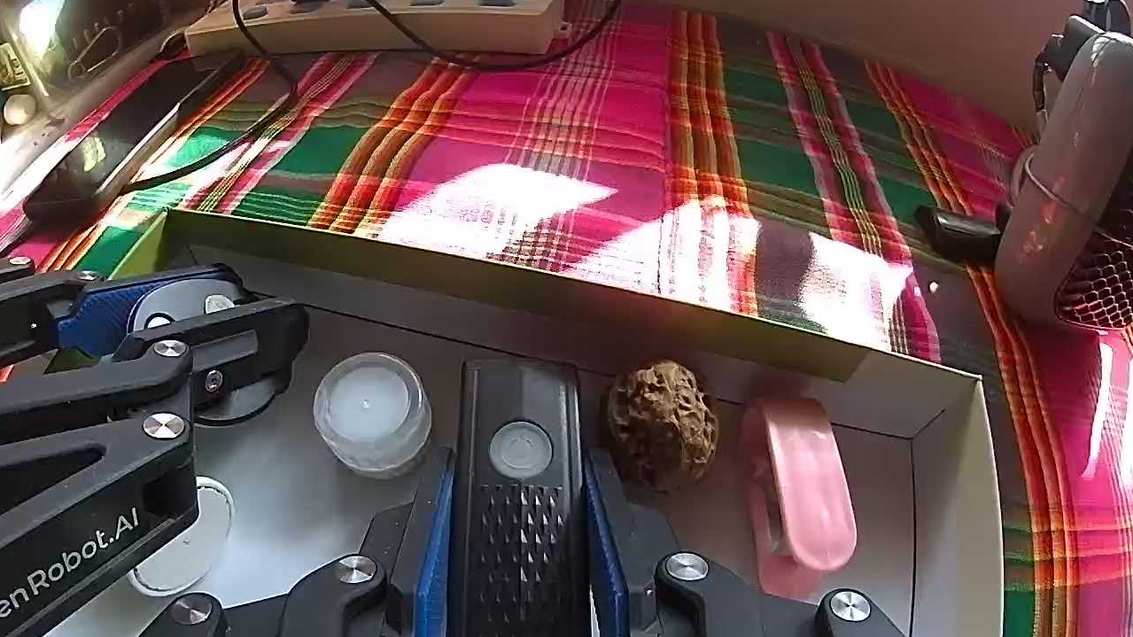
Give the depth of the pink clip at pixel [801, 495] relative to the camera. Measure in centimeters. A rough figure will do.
About 10 centimeters.
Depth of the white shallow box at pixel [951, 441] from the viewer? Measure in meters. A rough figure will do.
About 0.11 meters.
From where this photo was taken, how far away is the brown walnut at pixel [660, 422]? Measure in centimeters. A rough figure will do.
About 11 centimeters.
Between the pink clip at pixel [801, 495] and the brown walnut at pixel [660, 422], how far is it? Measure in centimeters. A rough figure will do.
About 4 centimeters.
